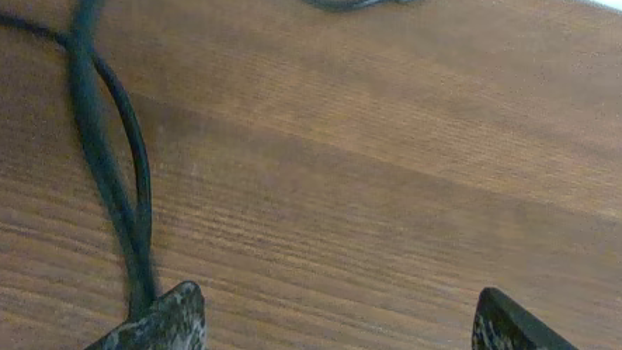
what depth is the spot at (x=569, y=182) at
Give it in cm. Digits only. 24.4
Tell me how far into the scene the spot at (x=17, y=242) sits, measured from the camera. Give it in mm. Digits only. 206
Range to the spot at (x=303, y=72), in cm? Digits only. 24.7
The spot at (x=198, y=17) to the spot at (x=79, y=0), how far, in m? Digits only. 0.061
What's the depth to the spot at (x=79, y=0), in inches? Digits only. 9.6
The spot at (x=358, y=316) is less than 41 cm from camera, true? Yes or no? Yes.
